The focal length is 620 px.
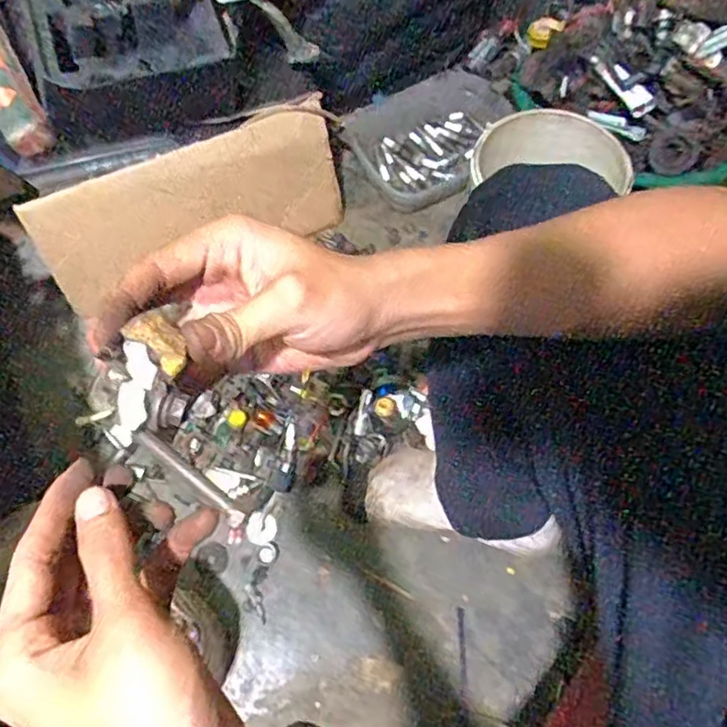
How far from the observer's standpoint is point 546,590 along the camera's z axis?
735 millimetres

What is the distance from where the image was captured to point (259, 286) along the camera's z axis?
0.276 metres

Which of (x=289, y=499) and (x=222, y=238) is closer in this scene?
(x=222, y=238)

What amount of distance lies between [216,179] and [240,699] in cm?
62.6

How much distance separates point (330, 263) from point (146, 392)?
99mm

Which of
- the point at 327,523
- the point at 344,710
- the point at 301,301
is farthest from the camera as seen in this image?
the point at 327,523

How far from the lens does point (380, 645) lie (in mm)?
712

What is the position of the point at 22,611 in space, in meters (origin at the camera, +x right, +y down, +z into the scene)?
(-0.128, 0.093, 0.223)

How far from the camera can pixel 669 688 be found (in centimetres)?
42.8

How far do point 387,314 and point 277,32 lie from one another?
623 mm

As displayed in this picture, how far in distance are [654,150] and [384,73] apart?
1.309 feet

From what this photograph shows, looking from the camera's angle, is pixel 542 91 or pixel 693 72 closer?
pixel 693 72

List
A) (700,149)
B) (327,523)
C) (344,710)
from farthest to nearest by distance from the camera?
(700,149) > (327,523) > (344,710)

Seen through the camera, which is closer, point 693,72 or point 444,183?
point 693,72

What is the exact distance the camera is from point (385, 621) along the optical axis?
0.724 meters

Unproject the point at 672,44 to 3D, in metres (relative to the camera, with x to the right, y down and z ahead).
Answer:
(0.369, -0.386, 0.774)

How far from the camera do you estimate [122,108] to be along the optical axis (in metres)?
0.738

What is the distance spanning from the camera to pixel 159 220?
77.6 cm

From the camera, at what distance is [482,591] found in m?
0.739

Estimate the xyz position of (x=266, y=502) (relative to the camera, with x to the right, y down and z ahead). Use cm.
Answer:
(-12.1, 17.0, 75.3)

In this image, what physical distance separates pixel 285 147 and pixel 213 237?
585 millimetres

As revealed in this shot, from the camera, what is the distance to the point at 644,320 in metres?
0.361

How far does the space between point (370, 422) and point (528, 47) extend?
55.5cm
